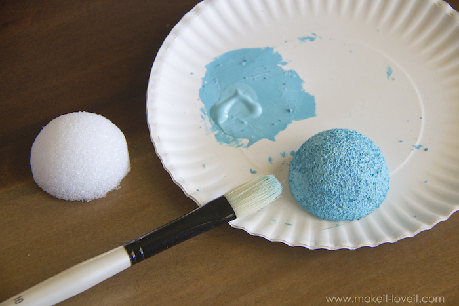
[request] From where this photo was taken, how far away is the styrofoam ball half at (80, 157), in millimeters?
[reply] 271 millimeters
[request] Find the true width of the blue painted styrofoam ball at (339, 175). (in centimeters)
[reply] 6.2 centimeters
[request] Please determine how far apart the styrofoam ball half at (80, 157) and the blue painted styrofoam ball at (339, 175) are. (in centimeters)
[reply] 16.0 centimeters
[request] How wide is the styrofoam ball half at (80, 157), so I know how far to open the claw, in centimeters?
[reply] 6.2 centimeters
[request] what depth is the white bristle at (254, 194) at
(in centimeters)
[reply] 26.2 centimeters
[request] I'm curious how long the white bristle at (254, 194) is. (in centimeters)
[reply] 3.3 centimeters
